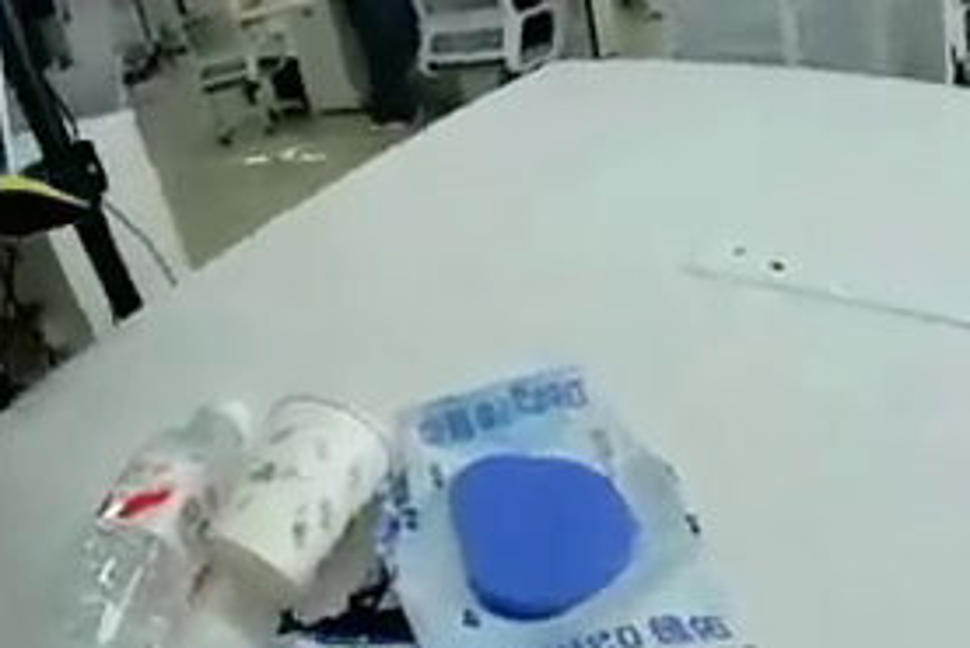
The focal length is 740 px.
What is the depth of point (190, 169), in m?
4.125
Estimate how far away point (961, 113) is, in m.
0.640
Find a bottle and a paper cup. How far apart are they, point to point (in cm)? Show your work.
Bottle: at (145, 558), depth ≈ 31.7 cm
Paper cup: at (316, 471), depth ≈ 31.8 cm
Offset in the image plane ≈ 9.1 cm
Depth offset = 31.8 - 31.7 = 0.1 cm
Straight-line distance = sqrt(offset in the image plane^2 + depth offset^2) = sqrt(9.1^2 + 0.1^2) = 9.1 cm
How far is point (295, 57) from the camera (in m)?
4.239
